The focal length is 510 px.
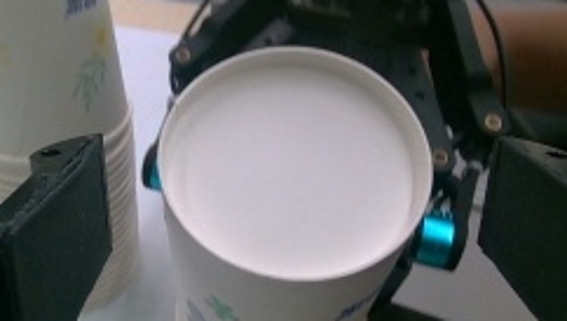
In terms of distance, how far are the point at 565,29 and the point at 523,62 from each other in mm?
31

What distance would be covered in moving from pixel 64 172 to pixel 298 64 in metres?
0.064

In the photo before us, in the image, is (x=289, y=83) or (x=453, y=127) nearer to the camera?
(x=289, y=83)

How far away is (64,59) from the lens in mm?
181

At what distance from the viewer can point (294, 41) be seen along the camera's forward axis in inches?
7.11

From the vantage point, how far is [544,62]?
0.965 feet

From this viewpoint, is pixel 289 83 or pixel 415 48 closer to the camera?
pixel 289 83

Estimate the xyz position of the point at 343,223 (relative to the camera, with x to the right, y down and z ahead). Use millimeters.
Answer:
(13, 14, 111)

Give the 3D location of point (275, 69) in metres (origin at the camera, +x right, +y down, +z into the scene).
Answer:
(-0.002, -0.021, 0.118)

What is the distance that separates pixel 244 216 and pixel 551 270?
0.189ft

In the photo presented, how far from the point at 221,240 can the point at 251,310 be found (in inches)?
0.87

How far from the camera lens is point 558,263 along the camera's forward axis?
84 millimetres

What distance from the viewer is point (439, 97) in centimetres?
18.4

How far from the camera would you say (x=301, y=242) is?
0.108 m

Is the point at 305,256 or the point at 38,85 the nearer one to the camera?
the point at 305,256

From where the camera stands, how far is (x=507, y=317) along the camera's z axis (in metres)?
1.048

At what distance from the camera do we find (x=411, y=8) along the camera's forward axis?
0.569 feet

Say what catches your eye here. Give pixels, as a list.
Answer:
- held cup (294, 219)
